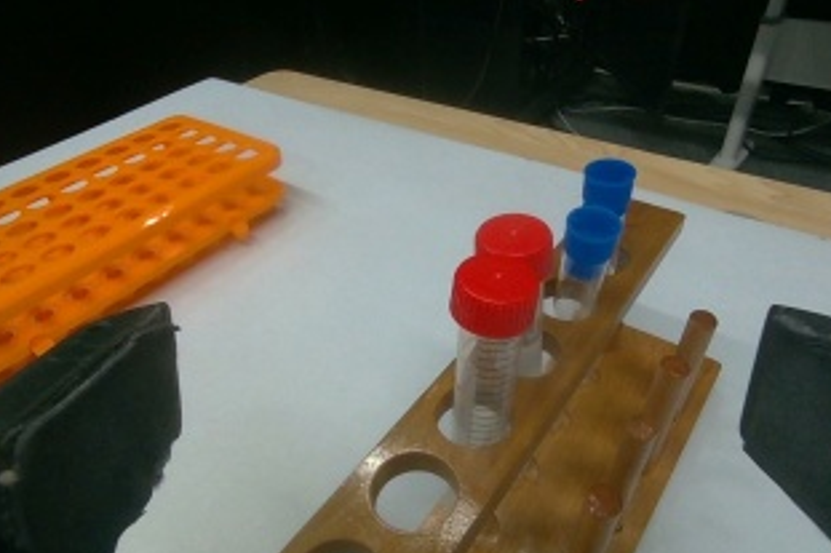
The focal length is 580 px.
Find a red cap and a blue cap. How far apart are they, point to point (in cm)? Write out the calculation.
Red cap: pixel (492, 305), depth ≈ 13.4 cm
Blue cap: pixel (607, 174), depth ≈ 18.9 cm
Gap in the image plane ≈ 6.2 cm
Depth gap = 18.9 - 13.4 = 5.5 cm
Total distance = √(gap in the image plane² + depth gap²) = √(6.2² + 5.5²) = 8.3 cm
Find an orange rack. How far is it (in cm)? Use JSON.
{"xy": [36, 257], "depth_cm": 31.3}
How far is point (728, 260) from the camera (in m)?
0.34
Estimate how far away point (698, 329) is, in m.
0.21
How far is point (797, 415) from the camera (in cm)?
7.7
